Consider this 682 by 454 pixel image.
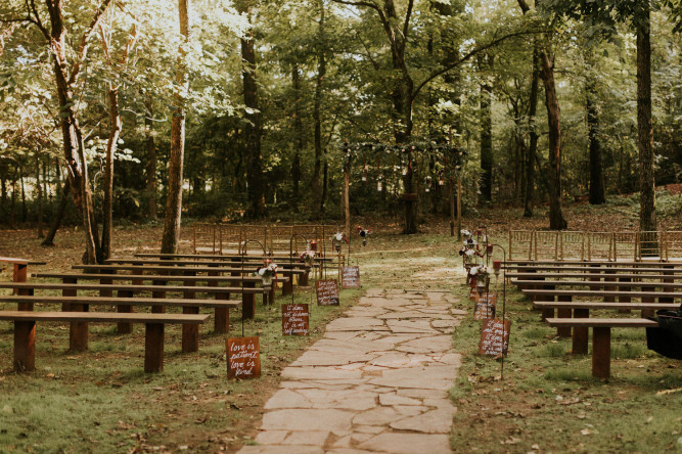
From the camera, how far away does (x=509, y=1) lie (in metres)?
29.0

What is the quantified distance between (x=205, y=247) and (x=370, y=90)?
11901mm

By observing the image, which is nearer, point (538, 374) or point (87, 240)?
point (538, 374)

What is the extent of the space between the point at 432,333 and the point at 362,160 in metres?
15.7

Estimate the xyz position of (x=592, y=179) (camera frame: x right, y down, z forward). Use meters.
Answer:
(11.30, -2.14, 26.34)

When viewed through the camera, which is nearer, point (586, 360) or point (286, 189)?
point (586, 360)

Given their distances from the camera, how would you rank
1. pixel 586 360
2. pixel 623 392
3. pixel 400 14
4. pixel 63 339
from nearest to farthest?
pixel 623 392 < pixel 586 360 < pixel 63 339 < pixel 400 14

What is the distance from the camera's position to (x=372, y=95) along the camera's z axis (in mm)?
24969

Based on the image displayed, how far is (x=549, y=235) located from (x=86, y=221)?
13165 millimetres

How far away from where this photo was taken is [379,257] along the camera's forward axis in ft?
53.6

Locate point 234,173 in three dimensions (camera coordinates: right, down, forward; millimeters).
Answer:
(-6126, -3093, 33781)

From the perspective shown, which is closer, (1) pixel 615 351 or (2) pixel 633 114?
(1) pixel 615 351

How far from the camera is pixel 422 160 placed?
68.2 ft

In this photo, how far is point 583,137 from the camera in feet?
86.2

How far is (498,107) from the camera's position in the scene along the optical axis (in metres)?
34.1

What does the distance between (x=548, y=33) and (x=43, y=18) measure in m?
14.2

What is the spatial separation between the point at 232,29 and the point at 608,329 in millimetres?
13158

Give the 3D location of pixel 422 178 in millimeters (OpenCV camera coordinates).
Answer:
(3522, -2091, 25250)

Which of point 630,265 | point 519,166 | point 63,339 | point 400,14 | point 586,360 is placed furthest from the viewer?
point 519,166

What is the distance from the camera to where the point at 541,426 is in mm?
4168

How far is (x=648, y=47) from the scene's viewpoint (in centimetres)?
1234

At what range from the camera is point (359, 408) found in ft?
15.0

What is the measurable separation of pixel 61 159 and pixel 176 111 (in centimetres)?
677
